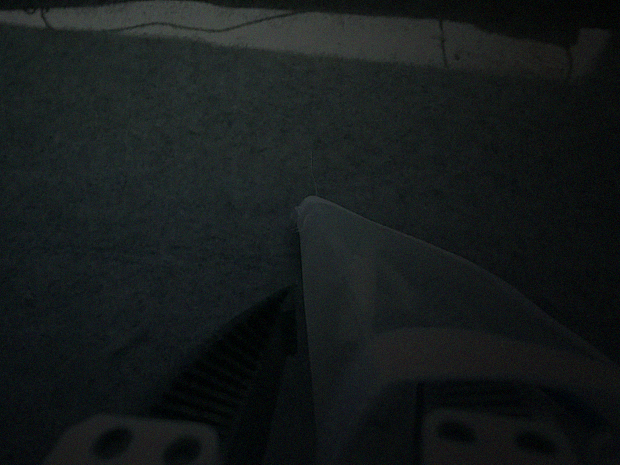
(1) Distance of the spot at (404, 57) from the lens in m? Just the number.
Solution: 0.336
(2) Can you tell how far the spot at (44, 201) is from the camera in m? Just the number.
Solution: 0.306
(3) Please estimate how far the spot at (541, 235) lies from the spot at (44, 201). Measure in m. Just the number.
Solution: 0.340
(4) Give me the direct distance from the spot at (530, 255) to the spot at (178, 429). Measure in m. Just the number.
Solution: 0.274
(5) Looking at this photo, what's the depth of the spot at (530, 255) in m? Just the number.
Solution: 0.290
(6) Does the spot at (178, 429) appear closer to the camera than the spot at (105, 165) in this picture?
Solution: Yes.
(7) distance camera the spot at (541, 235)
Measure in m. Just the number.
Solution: 0.294
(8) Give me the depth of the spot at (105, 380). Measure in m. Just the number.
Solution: 0.270
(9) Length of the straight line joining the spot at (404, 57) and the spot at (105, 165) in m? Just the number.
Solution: 0.236
